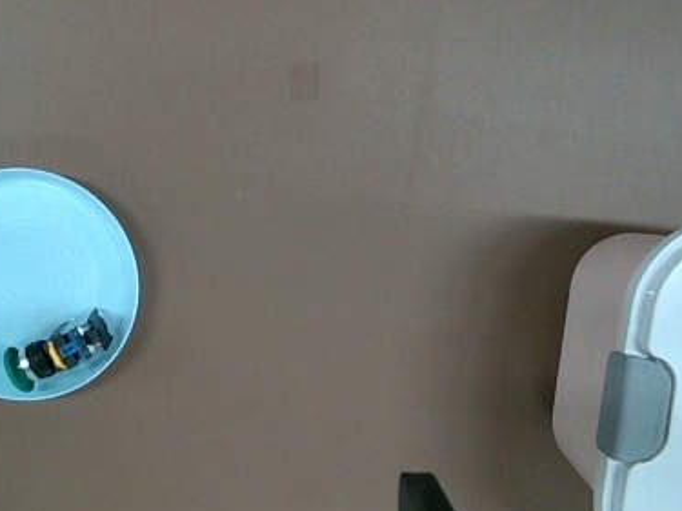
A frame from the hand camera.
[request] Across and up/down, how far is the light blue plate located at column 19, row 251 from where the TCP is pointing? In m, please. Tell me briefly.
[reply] Shift 0.168 m left and 0.005 m up.
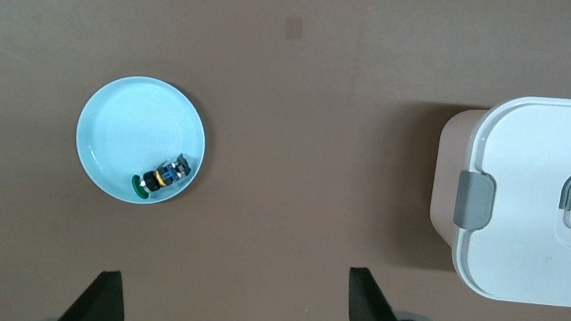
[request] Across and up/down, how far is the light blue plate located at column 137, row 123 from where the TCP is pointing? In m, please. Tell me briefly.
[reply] Shift 0.175 m left and 0.040 m up.
